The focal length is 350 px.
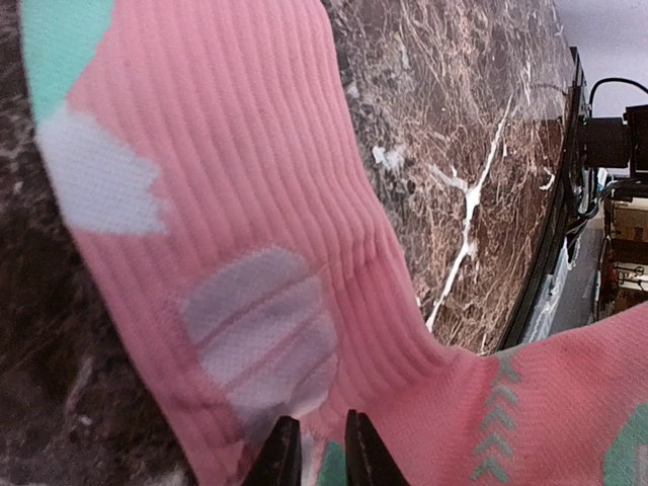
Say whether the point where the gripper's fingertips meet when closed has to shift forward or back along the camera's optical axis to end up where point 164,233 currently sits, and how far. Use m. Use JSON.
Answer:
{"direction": "back", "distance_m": 0.019}

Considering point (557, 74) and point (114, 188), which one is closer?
point (114, 188)

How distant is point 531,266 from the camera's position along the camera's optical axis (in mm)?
244

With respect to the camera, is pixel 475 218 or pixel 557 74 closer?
pixel 475 218

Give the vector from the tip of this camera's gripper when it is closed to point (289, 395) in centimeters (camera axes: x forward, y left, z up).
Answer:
(0.4, 1.0, 0.9)

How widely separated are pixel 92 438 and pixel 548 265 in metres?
0.354

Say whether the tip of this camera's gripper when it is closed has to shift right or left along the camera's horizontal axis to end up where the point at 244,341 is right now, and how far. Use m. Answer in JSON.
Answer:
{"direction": "left", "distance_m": 0.021}

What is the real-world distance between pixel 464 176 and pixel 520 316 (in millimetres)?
153

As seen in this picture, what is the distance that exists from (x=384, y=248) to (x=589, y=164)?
0.388 meters

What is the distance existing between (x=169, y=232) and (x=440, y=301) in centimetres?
12.9

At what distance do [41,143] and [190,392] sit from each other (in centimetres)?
6.9

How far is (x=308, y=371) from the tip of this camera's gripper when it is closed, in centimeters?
1.8

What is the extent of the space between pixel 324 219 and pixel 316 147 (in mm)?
21

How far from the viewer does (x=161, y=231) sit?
0.238ft

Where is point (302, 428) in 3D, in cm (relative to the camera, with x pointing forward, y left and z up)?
(10.0, 0.4, -5.8)

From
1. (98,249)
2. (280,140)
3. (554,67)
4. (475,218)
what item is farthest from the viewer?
(554,67)

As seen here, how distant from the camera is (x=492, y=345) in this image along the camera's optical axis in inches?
8.26

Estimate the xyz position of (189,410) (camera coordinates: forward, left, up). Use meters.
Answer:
(0.079, 0.033, -0.043)

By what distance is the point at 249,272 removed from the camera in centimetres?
8.7

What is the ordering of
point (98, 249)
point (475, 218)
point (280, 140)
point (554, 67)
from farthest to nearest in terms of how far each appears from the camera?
point (554, 67), point (475, 218), point (280, 140), point (98, 249)

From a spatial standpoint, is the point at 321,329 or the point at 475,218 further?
the point at 475,218

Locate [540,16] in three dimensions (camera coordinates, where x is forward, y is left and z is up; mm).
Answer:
(257, -236, 239)

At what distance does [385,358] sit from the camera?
0.108 m

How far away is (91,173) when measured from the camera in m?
0.063

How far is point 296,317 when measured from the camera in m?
0.097

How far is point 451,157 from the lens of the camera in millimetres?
152

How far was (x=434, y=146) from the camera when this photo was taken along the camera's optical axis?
0.143m
